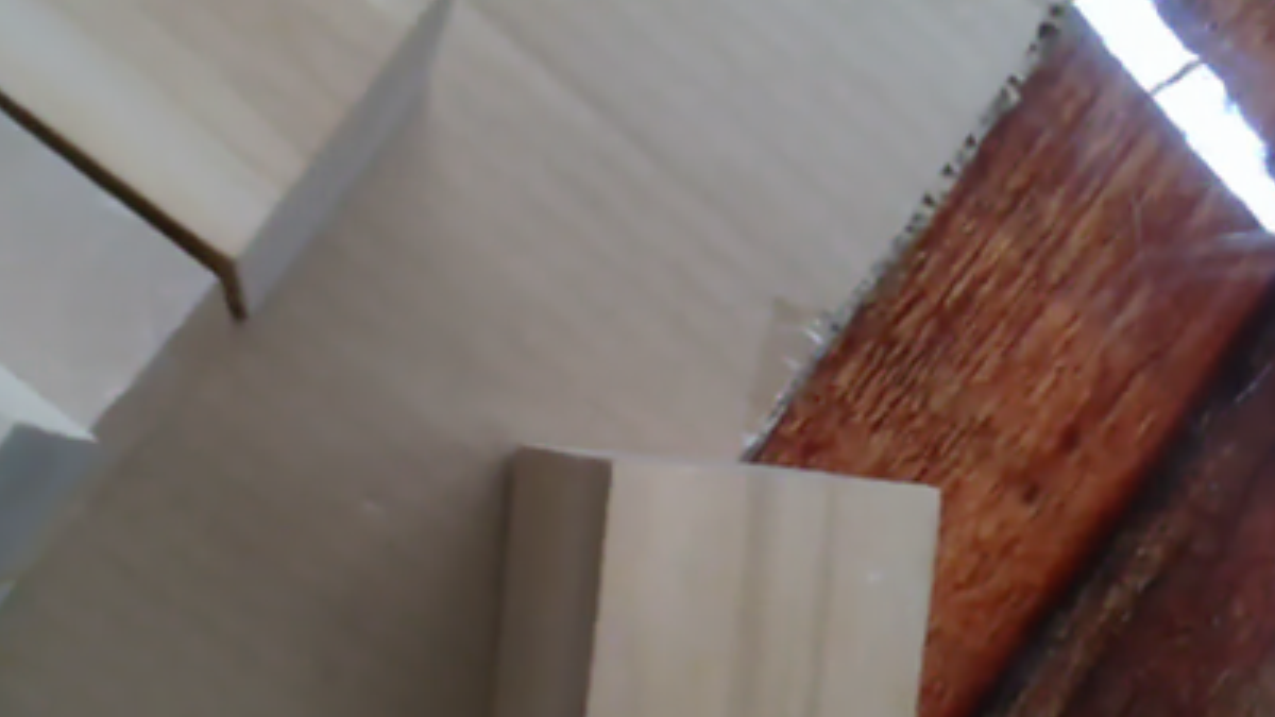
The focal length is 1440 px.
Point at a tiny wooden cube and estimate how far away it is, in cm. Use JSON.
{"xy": [715, 581], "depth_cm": 22.6}
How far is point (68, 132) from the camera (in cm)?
20.5
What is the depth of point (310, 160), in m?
0.21
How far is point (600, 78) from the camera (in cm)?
28.1
